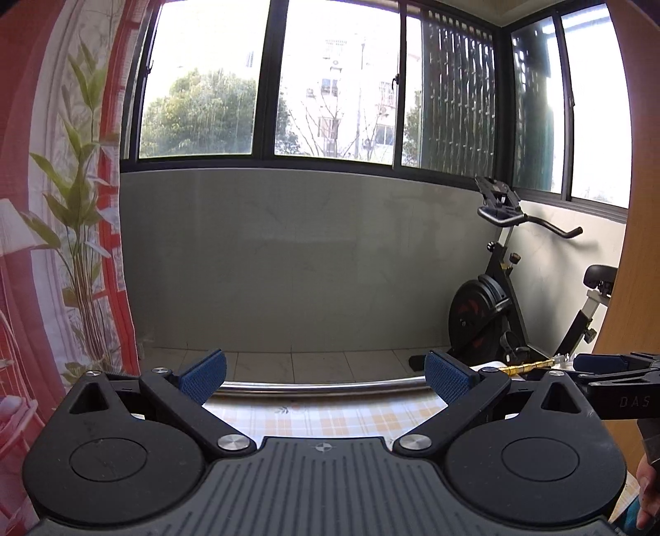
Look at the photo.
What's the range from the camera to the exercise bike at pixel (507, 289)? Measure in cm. The camera is 119 cm from the exercise bike at pixel (507, 289).
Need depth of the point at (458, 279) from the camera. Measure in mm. Its depth is about 1693 mm.
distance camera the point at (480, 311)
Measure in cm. Roughly 136 cm.
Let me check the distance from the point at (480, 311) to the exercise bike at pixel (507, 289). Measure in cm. Around 21 cm.
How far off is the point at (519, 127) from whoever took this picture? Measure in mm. That's 1508 mm.
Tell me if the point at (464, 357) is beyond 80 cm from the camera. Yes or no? yes
